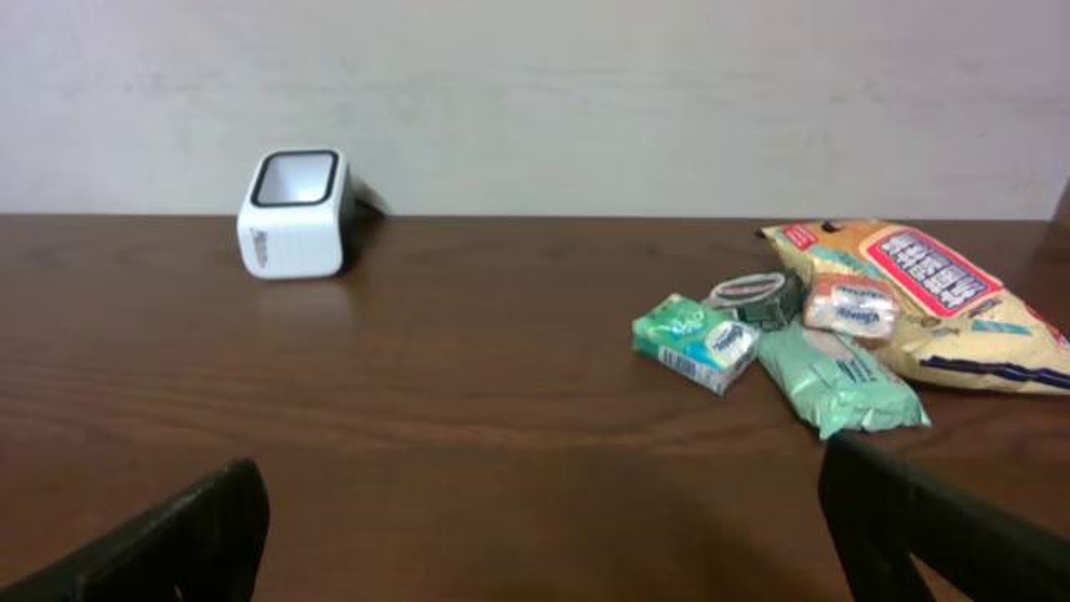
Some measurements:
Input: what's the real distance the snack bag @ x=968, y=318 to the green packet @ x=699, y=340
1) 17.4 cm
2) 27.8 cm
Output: 1
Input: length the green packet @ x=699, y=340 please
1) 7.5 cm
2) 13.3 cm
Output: 1
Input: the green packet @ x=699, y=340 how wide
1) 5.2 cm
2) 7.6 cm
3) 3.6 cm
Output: 1
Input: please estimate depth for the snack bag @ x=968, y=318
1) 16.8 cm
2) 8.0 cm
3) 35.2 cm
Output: 3
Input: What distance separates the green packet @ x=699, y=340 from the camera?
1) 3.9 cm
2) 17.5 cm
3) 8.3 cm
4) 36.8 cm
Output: 4
